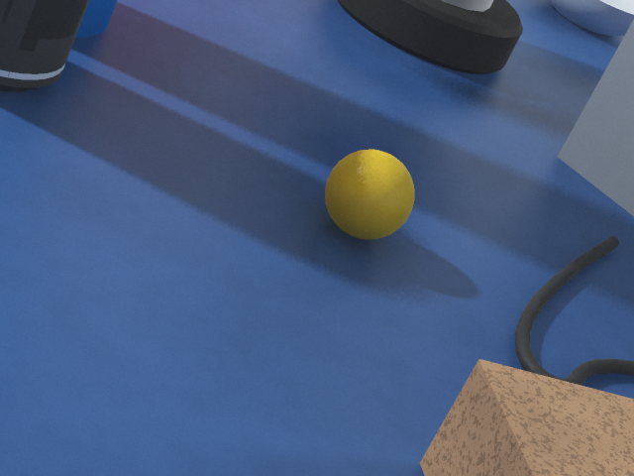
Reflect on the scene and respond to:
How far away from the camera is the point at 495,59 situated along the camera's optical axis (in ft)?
3.351

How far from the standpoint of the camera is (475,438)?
1.788 feet

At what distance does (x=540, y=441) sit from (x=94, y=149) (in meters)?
0.269

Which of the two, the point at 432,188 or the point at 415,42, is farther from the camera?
the point at 415,42

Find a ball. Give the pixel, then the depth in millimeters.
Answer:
(369, 194), 701 millimeters

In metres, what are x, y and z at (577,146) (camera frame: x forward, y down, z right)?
(0.940, -0.057, 0.161)

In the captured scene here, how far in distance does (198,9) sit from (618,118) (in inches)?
10.30

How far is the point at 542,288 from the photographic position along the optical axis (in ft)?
2.475

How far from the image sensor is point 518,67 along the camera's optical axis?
1.078 m

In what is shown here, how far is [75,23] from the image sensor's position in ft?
2.311

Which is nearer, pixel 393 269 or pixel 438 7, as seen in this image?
pixel 393 269

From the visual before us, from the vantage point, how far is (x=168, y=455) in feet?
1.701

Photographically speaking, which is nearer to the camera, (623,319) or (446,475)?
(446,475)

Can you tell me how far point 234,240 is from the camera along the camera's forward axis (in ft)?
2.207

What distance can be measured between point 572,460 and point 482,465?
33 mm

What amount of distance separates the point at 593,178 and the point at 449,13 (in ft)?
0.492

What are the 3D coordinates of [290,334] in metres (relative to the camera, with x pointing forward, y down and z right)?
(0.623, 0.040, -0.011)

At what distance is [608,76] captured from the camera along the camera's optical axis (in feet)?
3.025
